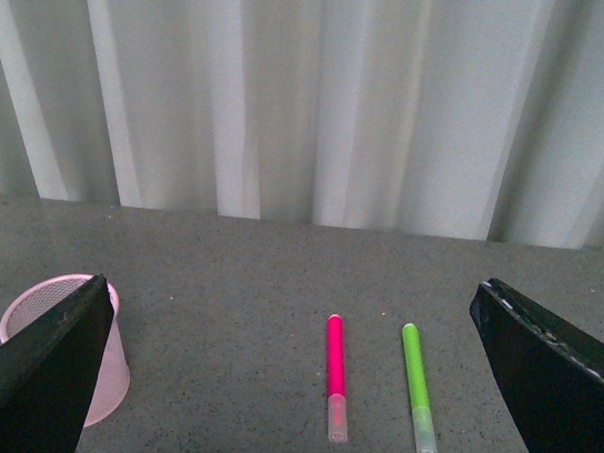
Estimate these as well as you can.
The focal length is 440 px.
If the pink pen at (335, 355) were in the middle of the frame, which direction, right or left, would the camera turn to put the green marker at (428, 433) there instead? Right.
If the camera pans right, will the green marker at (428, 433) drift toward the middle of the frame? Yes.
